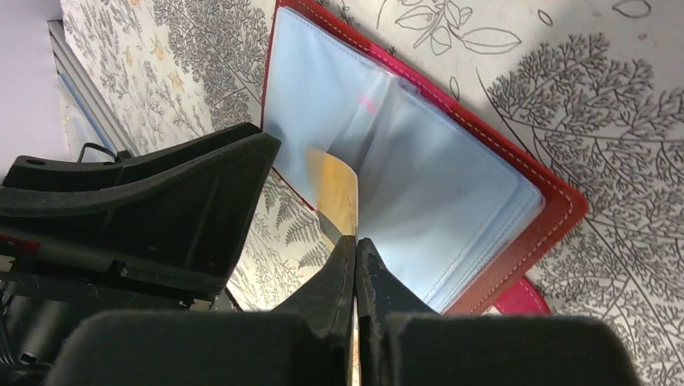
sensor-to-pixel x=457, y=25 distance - 13 centimetres
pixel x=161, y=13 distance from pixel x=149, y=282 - 20 centimetres
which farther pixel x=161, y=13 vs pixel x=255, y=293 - Pixel x=255, y=293
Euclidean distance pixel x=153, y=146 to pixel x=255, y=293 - 18 centimetres
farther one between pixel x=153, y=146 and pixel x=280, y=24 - Pixel x=153, y=146
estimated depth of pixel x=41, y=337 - 18 centimetres
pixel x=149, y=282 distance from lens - 19 centimetres
